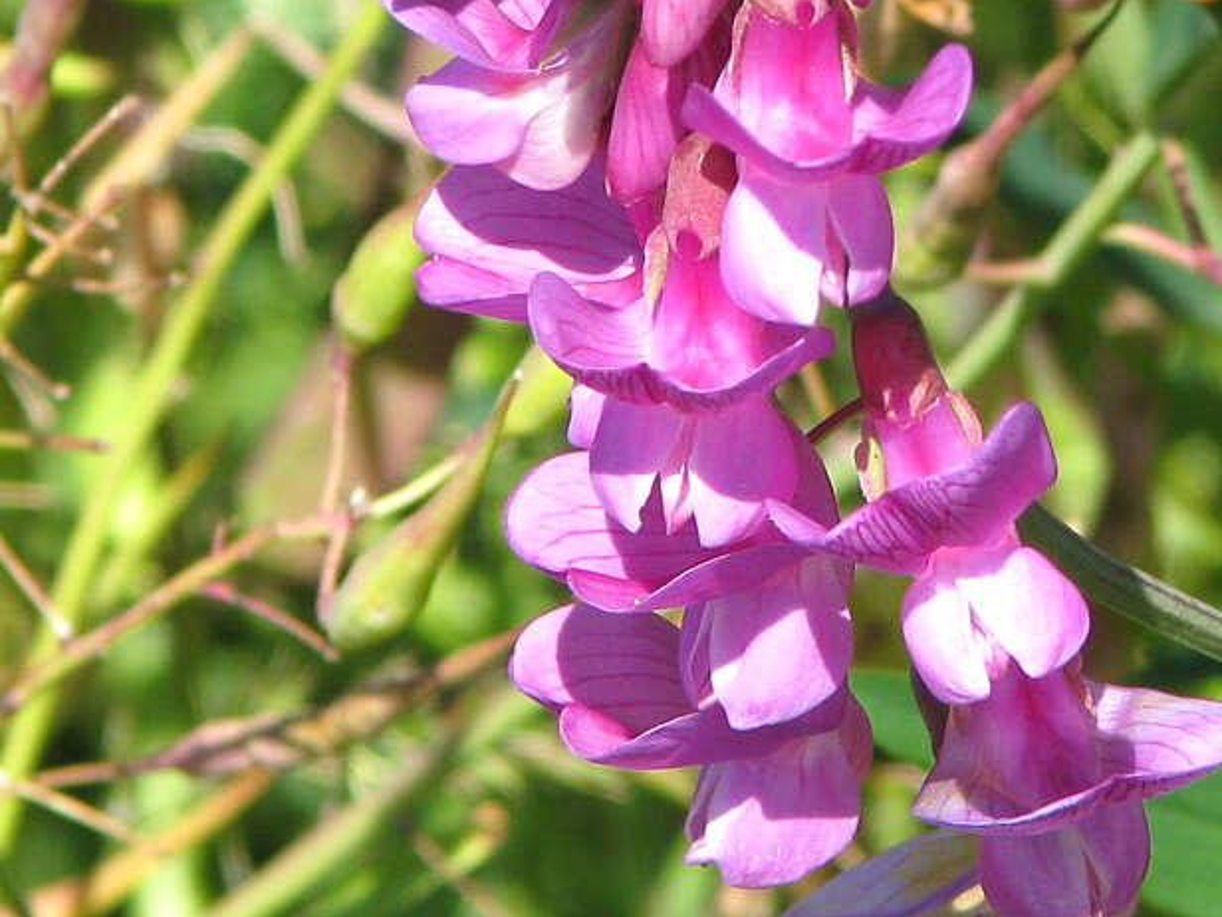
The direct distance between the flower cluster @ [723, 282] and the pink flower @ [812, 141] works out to 0.010 meters.
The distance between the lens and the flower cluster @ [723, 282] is 0.202 meters.
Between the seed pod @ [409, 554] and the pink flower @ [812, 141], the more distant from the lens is the seed pod.
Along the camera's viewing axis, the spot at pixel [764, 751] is 0.209 meters out.
